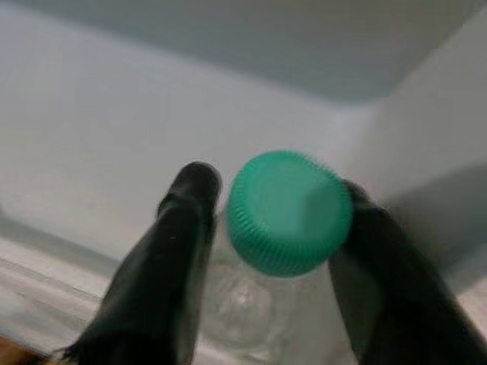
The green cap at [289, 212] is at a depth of 75 millimeters.
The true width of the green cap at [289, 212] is 31 millimeters.
